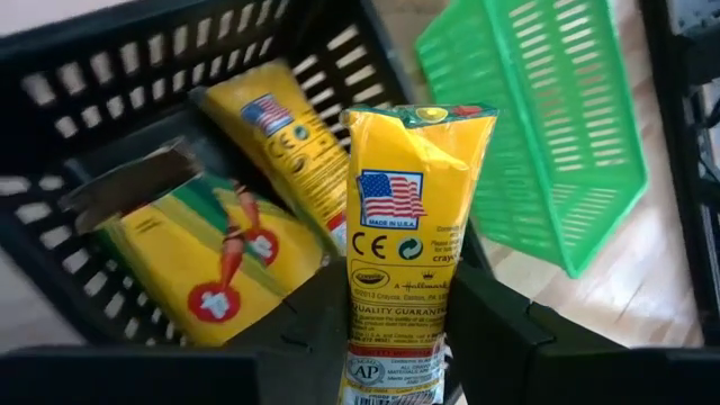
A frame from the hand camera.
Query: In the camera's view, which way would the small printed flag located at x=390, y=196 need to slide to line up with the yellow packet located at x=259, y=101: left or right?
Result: Left.
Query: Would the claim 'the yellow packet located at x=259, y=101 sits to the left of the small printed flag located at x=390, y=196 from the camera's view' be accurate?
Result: Yes.
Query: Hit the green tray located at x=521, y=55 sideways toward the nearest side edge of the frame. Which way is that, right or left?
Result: Right.
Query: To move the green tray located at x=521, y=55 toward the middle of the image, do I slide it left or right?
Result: Left.
